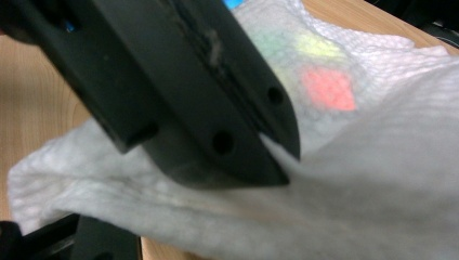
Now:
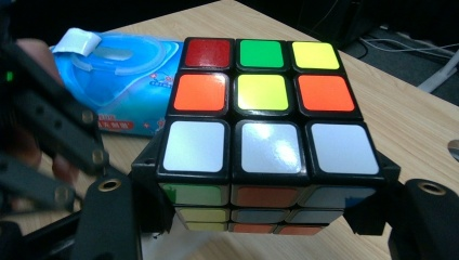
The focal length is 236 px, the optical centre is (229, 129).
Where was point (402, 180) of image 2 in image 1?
out of view
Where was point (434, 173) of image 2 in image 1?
out of view
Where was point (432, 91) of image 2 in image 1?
out of view
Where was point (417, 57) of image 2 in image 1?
out of view
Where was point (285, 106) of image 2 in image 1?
out of view
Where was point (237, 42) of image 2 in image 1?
out of view
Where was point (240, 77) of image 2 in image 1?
out of view
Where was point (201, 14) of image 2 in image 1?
out of view
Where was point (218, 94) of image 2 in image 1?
out of view
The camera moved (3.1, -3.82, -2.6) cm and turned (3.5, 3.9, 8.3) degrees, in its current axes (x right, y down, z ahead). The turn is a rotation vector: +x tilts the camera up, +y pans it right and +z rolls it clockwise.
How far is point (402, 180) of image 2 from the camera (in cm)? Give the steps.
Match in image 1: out of view, so can't triangulate
Depth ≈ 24.6 cm
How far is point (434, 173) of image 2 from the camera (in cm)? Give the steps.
Match in image 1: out of view, so can't triangulate
Depth ≈ 25.2 cm
